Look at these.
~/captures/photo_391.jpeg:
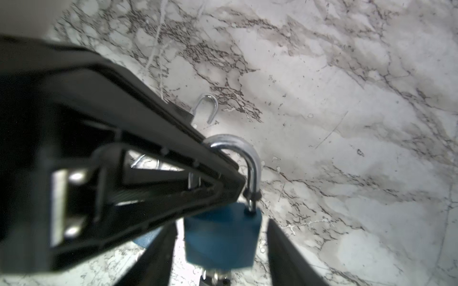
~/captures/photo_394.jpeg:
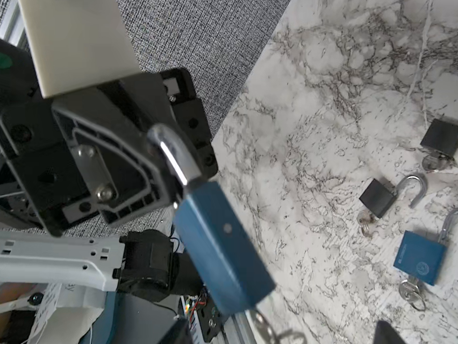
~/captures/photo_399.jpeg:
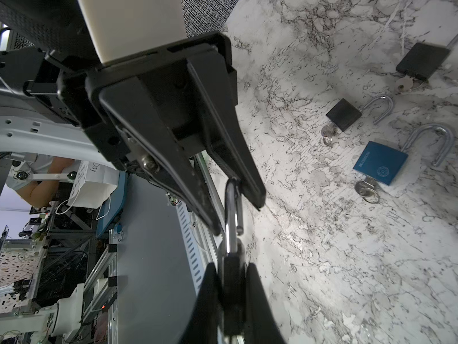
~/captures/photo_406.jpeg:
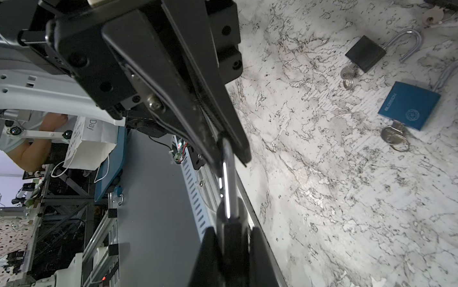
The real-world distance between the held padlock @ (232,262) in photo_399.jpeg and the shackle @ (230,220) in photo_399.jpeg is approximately 0.6 inches.
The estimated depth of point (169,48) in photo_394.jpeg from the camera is 26.8 inches.
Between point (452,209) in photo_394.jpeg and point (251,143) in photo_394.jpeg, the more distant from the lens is point (251,143) in photo_394.jpeg.
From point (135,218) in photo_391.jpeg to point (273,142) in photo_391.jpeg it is 5.9 inches.
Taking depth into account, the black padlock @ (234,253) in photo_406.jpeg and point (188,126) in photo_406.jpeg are 1.8 inches apart.
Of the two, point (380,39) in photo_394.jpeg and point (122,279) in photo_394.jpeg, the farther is point (122,279) in photo_394.jpeg.
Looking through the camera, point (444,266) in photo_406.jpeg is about 7.1 inches away.
